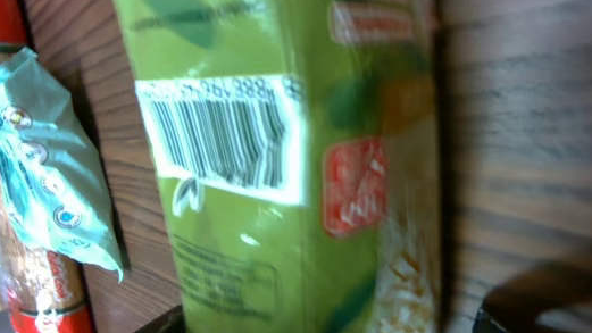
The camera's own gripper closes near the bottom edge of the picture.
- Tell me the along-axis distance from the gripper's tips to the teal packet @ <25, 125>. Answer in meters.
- Approximately 0.102 m.
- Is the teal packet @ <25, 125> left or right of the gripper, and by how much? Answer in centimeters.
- Left by 14.9 cm.
